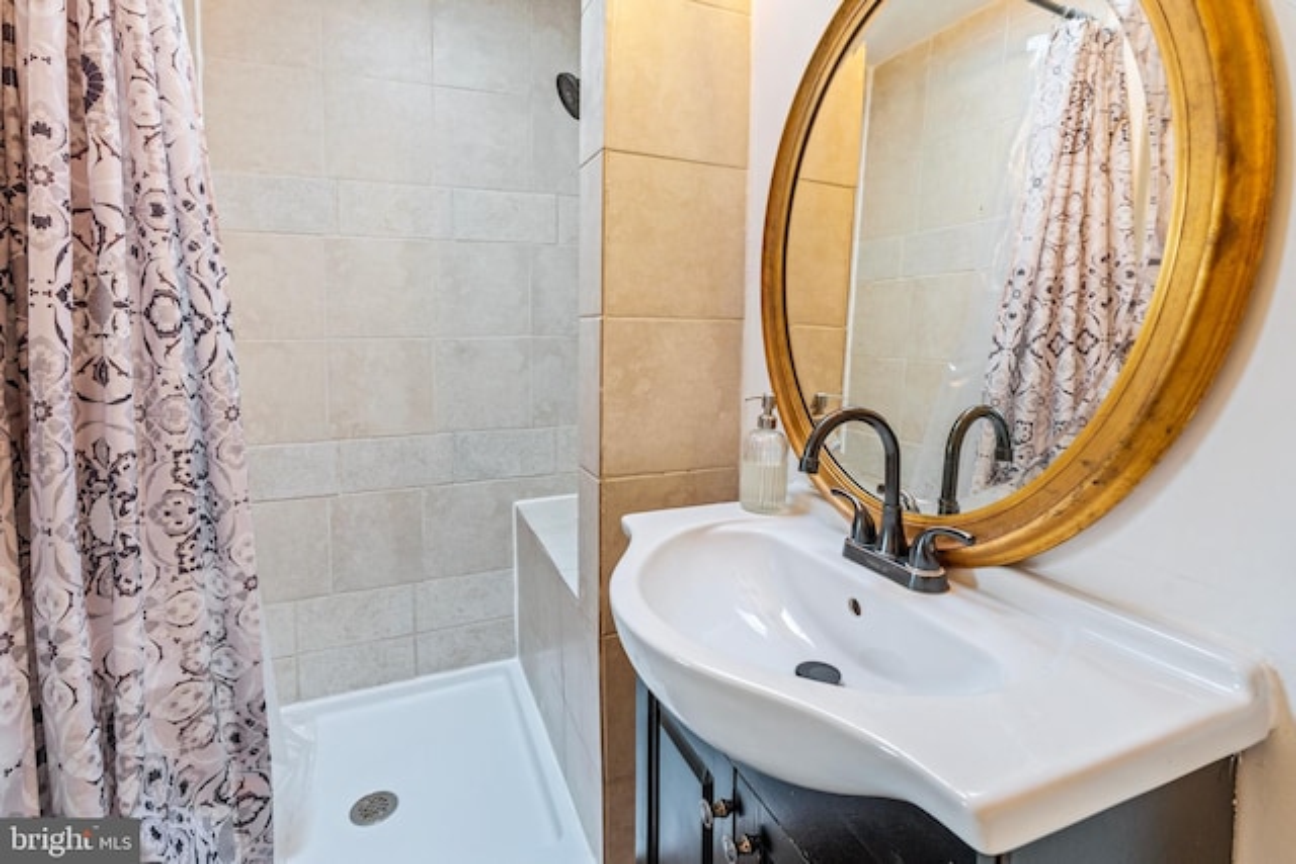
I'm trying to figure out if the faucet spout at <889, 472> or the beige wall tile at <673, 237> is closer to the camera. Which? The faucet spout.
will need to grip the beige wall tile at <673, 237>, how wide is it 267 mm.
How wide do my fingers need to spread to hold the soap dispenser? 73 mm.
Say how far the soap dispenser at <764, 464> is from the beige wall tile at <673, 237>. 402 mm.
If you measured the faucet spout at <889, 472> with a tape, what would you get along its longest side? 192 mm.
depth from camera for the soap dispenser 1154 mm.
